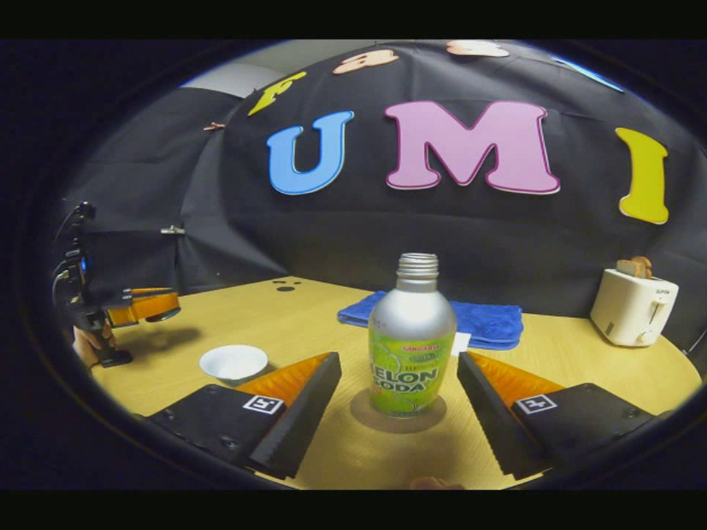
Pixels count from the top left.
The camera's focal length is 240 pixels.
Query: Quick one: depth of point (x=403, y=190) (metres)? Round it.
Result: 0.50 meters.
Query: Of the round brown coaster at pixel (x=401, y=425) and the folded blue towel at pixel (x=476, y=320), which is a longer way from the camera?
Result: The folded blue towel.
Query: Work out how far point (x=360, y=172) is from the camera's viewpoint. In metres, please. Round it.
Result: 0.54 meters.
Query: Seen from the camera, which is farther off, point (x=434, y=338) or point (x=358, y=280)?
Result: Point (x=358, y=280).
